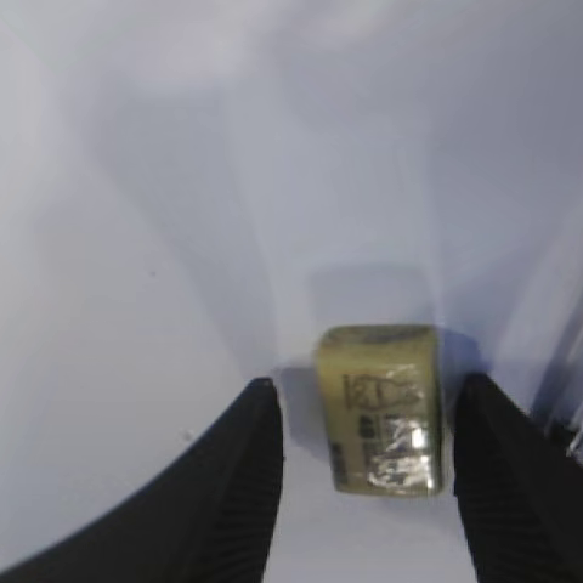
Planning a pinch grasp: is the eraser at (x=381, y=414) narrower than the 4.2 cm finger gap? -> yes
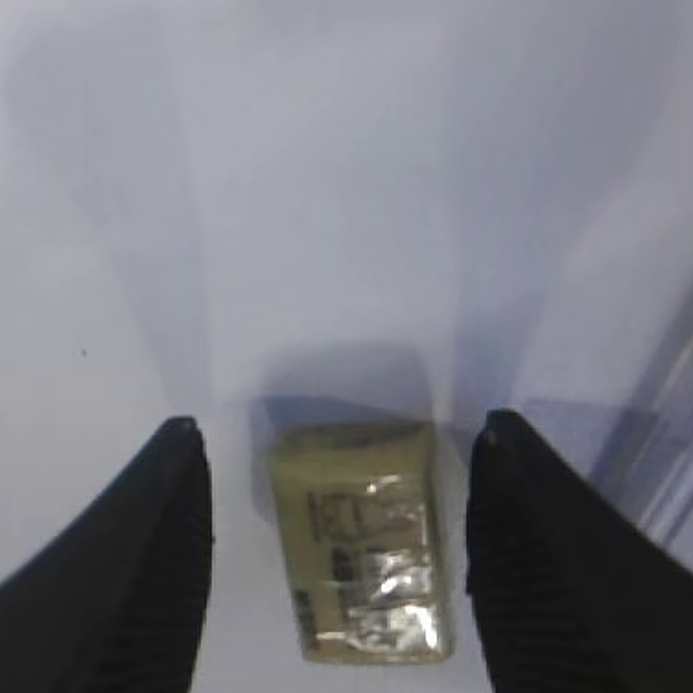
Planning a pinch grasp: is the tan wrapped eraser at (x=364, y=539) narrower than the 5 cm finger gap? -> yes
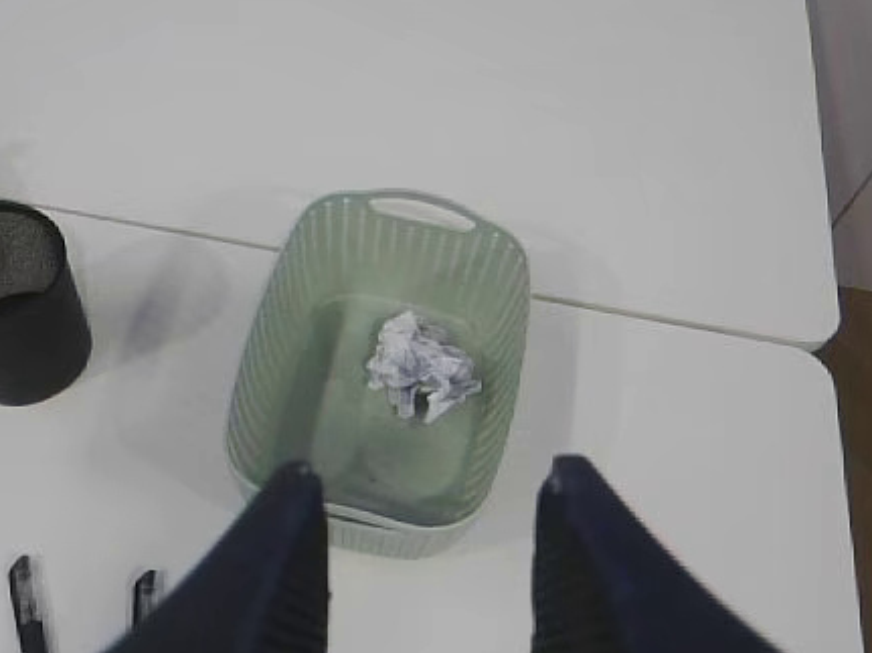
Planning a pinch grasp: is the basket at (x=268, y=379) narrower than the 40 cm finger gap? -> yes
